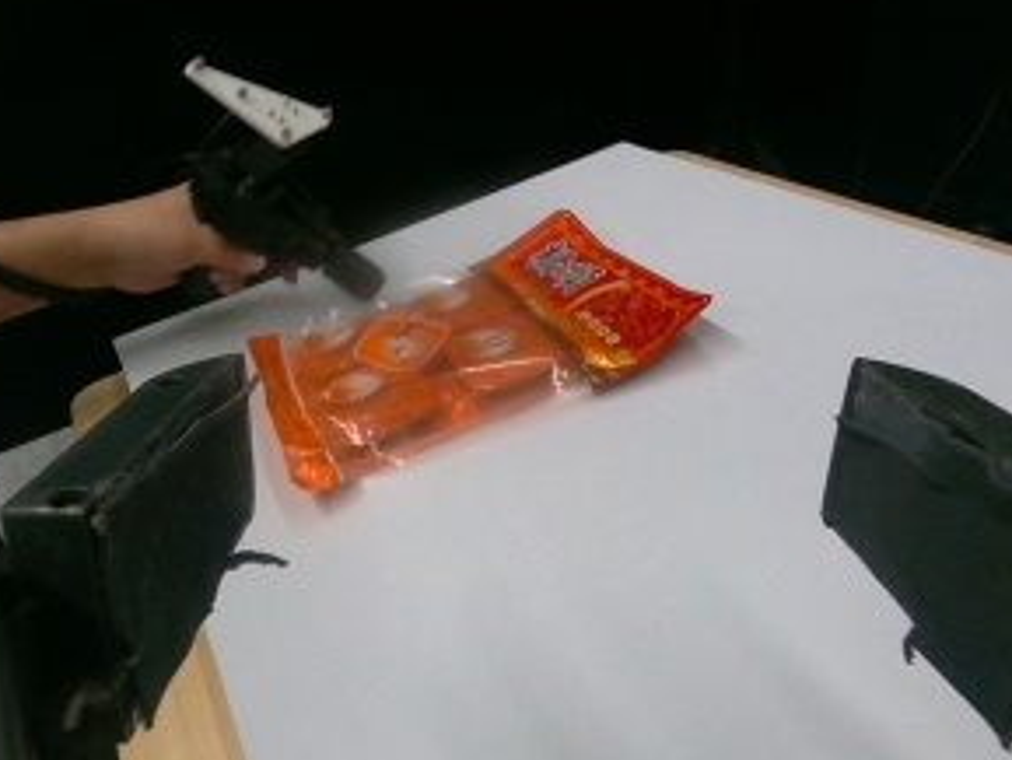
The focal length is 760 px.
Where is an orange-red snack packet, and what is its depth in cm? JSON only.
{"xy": [555, 316], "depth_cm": 47.3}
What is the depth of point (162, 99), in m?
1.140
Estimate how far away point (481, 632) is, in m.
0.310
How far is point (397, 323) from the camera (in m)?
0.513
